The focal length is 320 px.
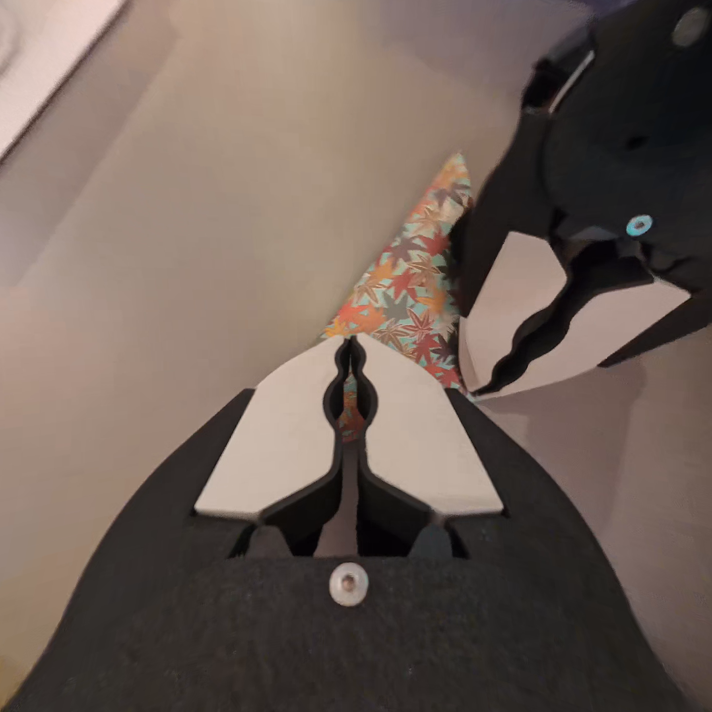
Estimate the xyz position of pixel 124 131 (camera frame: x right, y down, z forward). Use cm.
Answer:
(-16.1, -15.7, 22.6)

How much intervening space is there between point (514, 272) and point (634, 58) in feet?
0.193

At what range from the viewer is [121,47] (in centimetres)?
23.8

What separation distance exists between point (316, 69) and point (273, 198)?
0.328 ft

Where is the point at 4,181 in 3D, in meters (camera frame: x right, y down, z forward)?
(-0.244, -0.121, 0.224)

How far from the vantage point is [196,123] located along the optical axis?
224 mm

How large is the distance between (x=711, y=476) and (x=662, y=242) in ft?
0.507

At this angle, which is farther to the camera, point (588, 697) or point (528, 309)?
point (528, 309)

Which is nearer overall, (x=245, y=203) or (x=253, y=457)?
(x=253, y=457)

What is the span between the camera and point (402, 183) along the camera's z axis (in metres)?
0.208

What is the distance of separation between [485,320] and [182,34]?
0.301 m

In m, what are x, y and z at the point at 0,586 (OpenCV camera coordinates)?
(-0.201, 0.131, 0.179)

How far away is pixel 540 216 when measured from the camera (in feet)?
0.351

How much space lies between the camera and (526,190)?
10.4cm

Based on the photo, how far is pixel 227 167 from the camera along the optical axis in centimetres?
21.7

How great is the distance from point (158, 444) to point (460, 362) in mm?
179

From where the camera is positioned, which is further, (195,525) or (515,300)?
(515,300)

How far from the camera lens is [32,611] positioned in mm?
176

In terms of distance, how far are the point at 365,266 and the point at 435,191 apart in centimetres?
5.9

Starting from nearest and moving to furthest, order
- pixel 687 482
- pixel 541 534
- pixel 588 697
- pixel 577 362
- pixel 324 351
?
pixel 588 697 → pixel 541 534 → pixel 324 351 → pixel 577 362 → pixel 687 482

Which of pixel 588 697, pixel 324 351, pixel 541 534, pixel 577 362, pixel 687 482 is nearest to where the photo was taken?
pixel 588 697

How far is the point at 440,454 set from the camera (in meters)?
0.075

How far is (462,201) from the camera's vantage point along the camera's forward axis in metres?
0.187
